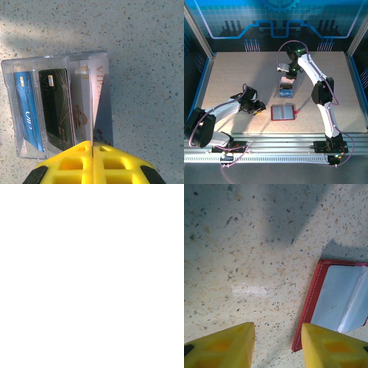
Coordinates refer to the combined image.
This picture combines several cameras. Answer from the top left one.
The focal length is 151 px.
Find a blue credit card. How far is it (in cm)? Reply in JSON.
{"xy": [27, 103], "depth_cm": 16.2}
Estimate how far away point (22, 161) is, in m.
0.21
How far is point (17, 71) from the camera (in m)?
0.17
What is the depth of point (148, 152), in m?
0.20
